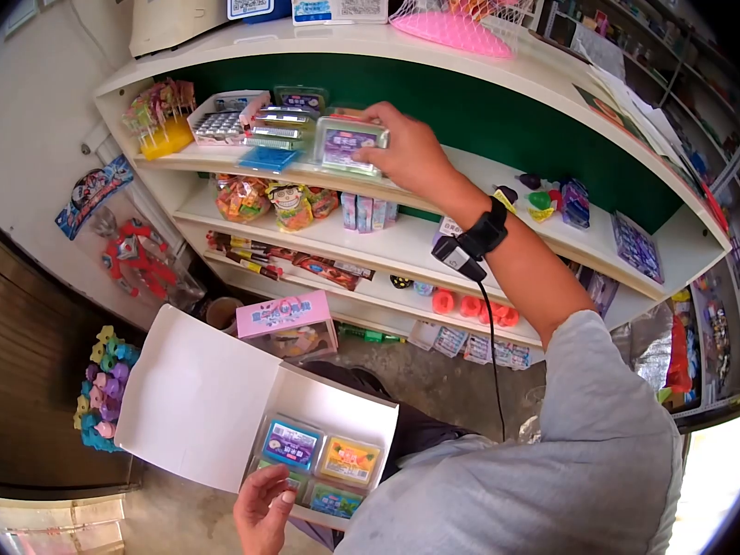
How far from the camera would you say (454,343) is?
0.931 m

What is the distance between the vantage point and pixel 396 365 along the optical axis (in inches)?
40.12

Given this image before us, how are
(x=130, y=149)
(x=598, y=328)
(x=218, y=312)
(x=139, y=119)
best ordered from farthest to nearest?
(x=218, y=312), (x=130, y=149), (x=139, y=119), (x=598, y=328)

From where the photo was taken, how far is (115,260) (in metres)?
0.516

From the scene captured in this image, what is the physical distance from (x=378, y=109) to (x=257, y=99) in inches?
9.36

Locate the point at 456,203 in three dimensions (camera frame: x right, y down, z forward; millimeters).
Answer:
(95, -80, 294)

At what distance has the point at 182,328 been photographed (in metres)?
0.350

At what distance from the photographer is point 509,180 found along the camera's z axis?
0.421 meters

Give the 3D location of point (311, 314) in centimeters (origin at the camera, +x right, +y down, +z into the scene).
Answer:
(-14.8, 9.4, 71.3)

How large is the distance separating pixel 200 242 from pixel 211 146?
46.2 cm

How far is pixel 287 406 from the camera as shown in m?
0.473

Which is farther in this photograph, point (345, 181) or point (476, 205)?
point (345, 181)

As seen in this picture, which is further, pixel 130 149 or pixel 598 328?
pixel 130 149

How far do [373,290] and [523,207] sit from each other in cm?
48.9

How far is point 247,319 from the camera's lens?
695 mm

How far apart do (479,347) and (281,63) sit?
1.030 metres

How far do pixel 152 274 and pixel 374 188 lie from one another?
70.0 cm

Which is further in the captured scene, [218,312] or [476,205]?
[218,312]

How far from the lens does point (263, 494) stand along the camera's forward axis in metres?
0.302

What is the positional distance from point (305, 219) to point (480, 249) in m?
0.400

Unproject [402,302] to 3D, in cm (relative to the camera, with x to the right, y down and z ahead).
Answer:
(9.1, 6.9, 79.3)

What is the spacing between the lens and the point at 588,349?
0.712 feet

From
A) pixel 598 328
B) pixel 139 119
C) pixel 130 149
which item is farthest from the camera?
pixel 130 149
